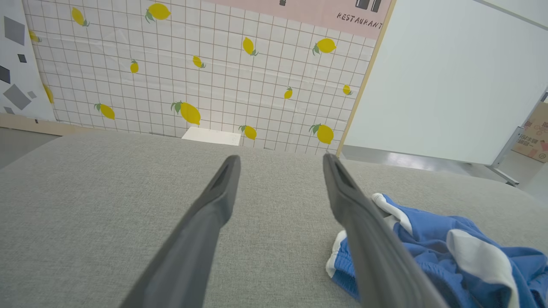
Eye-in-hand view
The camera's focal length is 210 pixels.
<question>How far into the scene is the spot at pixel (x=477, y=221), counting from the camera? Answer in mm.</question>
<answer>322 millimeters</answer>
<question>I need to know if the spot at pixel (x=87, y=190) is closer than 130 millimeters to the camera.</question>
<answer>Nope</answer>
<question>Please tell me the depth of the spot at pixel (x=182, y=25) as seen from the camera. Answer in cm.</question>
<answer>71.0 centimeters</answer>
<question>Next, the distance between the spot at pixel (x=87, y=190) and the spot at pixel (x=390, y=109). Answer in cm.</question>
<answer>119.6 centimeters</answer>
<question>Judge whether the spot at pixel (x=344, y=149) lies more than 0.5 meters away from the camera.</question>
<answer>Yep</answer>
